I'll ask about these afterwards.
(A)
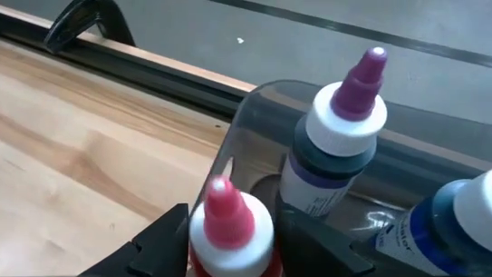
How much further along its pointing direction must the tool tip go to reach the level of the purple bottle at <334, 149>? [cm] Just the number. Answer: 1.2
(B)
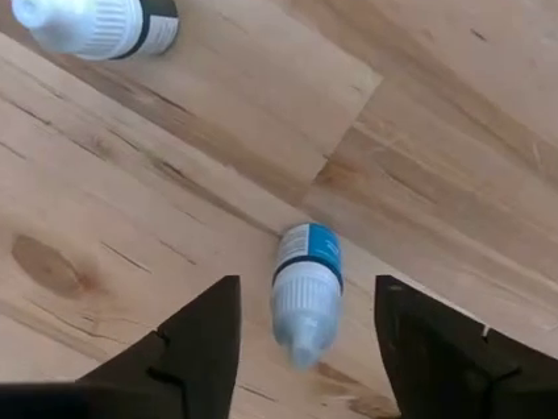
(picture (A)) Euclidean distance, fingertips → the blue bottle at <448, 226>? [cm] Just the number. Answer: 7.5
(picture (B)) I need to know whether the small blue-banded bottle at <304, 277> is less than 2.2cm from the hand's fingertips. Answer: yes
